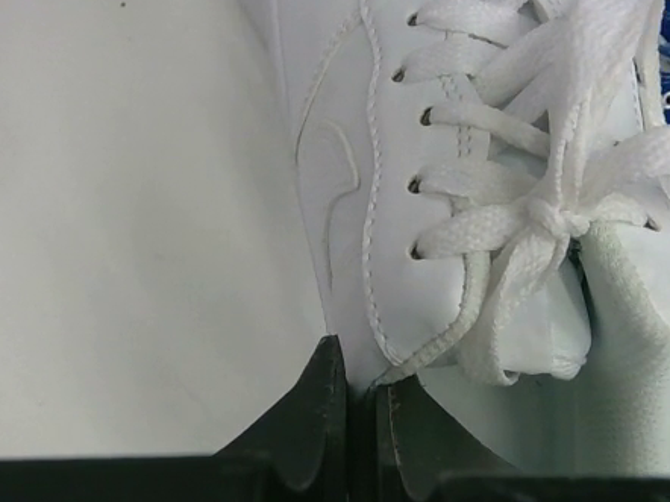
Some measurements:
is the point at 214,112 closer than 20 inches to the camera yes
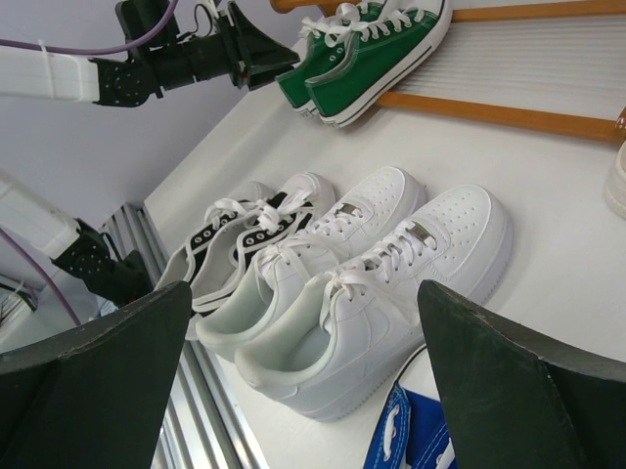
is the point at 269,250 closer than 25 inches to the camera yes
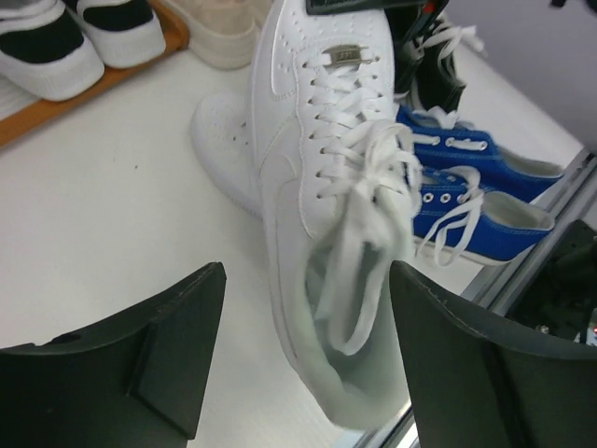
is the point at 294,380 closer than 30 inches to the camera yes
